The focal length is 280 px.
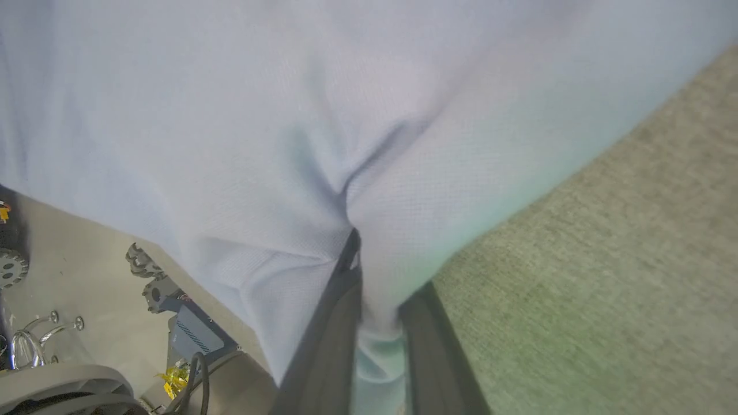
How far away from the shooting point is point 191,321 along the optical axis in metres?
0.434

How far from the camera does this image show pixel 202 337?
42.5cm

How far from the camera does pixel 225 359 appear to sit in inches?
13.52
